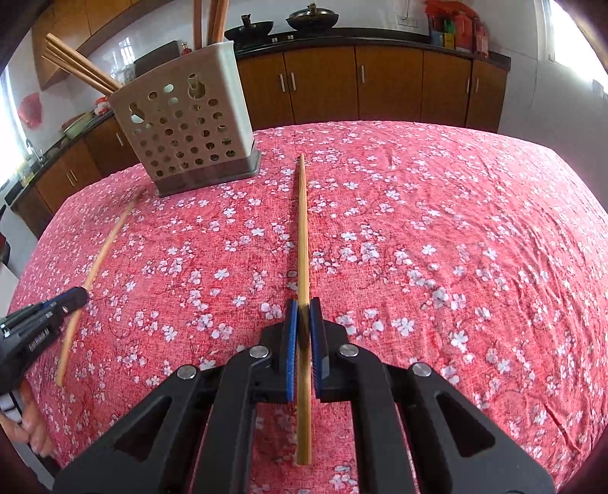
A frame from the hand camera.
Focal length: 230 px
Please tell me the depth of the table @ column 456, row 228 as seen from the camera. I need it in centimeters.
16.1cm

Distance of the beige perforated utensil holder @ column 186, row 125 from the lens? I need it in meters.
0.185m

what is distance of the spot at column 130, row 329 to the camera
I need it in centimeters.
13.5cm

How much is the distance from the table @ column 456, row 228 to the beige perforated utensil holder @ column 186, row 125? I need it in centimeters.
25.9cm

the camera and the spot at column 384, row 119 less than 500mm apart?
Nope

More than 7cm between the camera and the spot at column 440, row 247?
Yep

